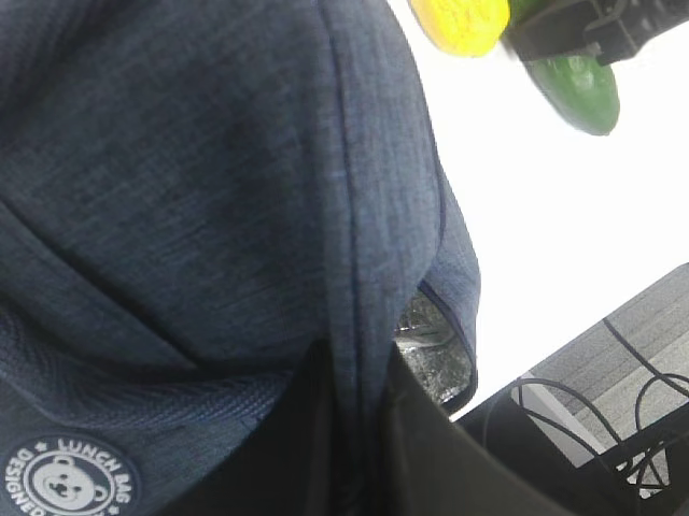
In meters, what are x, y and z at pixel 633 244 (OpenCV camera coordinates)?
(0.216, 0.003, 0.400)

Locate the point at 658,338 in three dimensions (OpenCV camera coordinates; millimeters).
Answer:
(928, 289, 1583)

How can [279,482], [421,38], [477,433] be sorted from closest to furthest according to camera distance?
[279,482] < [421,38] < [477,433]

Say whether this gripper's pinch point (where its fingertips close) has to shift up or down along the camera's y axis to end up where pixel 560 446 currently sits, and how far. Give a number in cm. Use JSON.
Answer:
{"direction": "down", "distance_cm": 20.9}

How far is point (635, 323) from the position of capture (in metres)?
1.551

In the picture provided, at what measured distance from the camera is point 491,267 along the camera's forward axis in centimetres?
36.3

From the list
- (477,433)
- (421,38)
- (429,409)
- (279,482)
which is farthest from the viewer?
(477,433)

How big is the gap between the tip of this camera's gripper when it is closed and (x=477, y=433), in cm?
52.3

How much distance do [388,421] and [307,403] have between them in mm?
14

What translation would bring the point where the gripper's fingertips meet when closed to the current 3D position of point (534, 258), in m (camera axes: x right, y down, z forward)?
(0.130, -0.023, 0.252)

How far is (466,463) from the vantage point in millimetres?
74

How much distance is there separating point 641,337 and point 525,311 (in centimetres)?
141.6

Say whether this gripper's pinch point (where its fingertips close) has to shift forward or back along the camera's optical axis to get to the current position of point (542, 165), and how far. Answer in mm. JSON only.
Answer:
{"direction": "forward", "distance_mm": 245}

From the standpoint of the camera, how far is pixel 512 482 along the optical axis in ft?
0.229

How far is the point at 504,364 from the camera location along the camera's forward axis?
0.376 m

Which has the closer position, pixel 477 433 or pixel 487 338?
pixel 487 338

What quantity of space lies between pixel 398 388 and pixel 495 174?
11.15 inches

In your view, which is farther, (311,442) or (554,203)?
(554,203)

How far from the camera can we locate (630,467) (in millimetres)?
584

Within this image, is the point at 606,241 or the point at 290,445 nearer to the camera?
the point at 290,445

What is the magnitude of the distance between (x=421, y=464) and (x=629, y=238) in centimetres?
38.2

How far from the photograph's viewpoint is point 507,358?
1.235 feet

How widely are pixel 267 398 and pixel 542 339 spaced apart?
29.5 centimetres

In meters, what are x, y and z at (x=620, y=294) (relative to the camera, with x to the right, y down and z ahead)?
(0.208, 0.040, 0.403)

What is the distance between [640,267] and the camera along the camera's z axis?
405mm

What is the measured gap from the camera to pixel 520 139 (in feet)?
1.171

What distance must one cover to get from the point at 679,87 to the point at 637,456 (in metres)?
0.412
